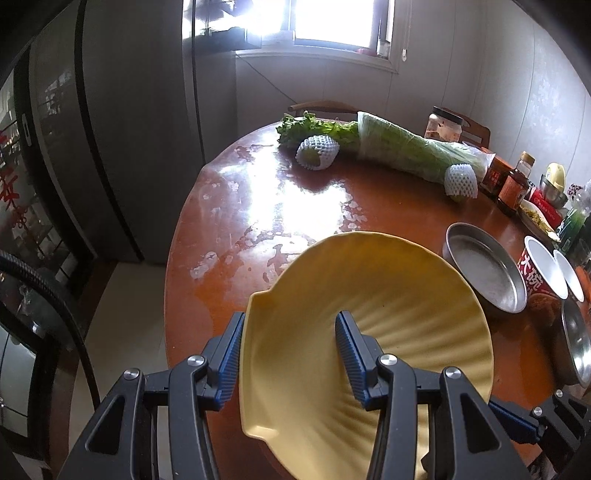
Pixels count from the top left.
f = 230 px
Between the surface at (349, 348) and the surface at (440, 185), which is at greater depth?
The surface at (440, 185) is more distant.
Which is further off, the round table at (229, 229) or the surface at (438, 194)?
The surface at (438, 194) is the more distant one.
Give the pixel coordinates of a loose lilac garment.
No loose lilac garment in view, so I can't say.
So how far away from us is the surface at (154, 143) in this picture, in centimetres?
Roughly 61.4 cm from the viewpoint.
